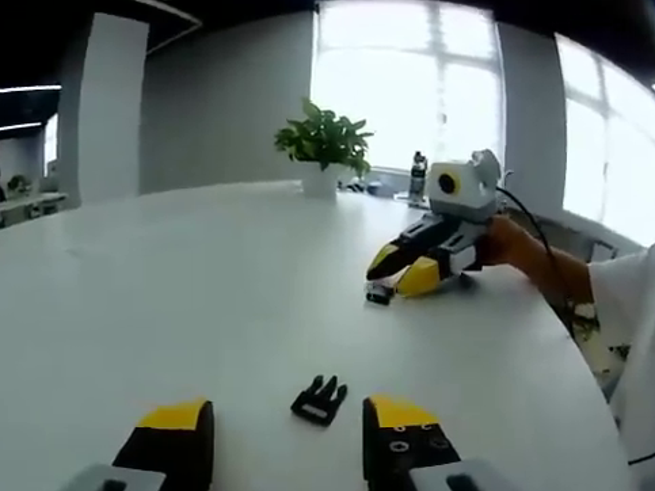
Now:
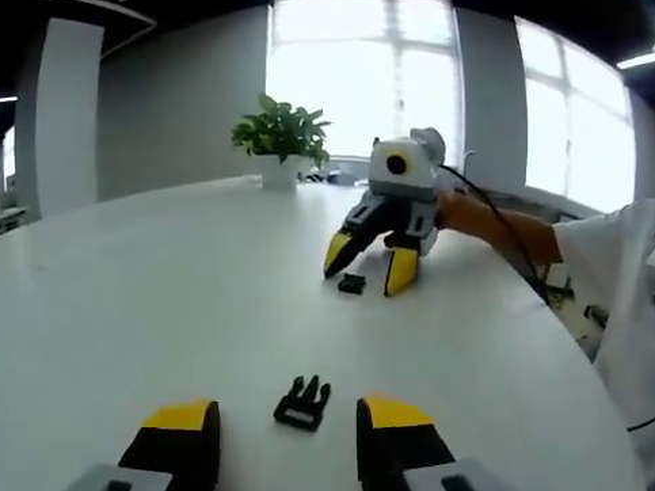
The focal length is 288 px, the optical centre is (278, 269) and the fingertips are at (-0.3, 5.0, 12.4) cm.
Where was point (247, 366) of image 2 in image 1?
[272, 363]
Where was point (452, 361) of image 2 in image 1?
[472, 375]
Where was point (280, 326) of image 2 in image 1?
[308, 328]
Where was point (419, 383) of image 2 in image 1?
[436, 392]
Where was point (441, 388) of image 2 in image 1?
[457, 399]
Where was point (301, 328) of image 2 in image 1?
[329, 333]
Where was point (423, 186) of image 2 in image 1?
[472, 206]
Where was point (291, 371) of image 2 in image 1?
[313, 370]
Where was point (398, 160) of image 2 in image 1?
[448, 179]
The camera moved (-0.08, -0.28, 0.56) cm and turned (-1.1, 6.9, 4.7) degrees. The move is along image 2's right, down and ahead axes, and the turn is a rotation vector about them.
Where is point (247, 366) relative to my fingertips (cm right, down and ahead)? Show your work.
Match in image 1: (272, 363)
Lens distortion: small
With the camera's turn undone = (272, 363) rotated by (1.1, -6.9, -4.7) degrees = (245, 359)
Disparity in y = 359 - 366 = -7 px, too small to triangulate
Estimated depth ≈ 15.3 cm
Right of the camera ≈ -1.7 cm
Down from the camera ≈ 5.4 cm
From the fingertips = (right, down, depth) - fingertips = (-1.7, 5.4, 15.3) - (-0.3, 5.0, 12.4) = (-1.4, 0.4, 2.9) cm
Between the fingers? no
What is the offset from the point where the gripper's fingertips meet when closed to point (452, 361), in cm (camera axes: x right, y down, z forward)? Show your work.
Match in image 1: (472, 375)
Lens distortion: too large to triangulate
Estimated depth ≈ 14.9 cm
Right of the camera ≈ 10.8 cm
Down from the camera ≈ 5.7 cm
From the fingertips = (right, down, depth) - fingertips = (10.8, 5.7, 14.9) - (-0.3, 5.0, 12.4) = (11.1, 0.7, 2.5) cm
Between the fingers? no
